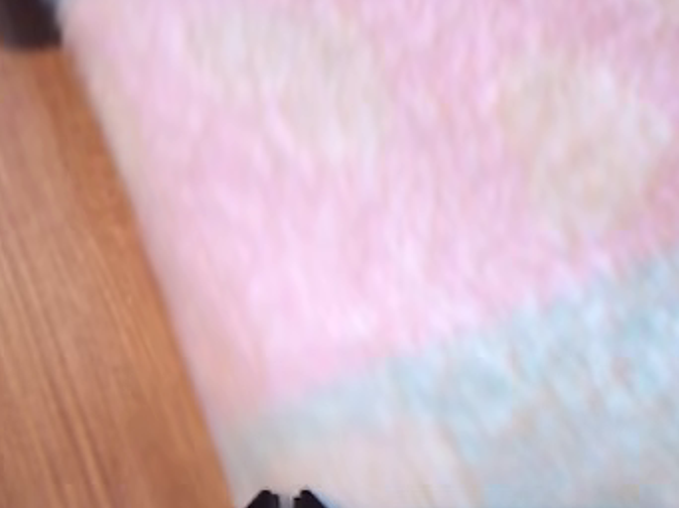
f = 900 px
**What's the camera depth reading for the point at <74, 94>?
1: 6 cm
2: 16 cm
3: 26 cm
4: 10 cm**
2

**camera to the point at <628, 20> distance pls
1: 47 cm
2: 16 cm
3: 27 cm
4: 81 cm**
2

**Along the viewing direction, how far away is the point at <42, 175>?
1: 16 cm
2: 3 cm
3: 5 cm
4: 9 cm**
1

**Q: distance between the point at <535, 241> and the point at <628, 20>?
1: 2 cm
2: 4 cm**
2

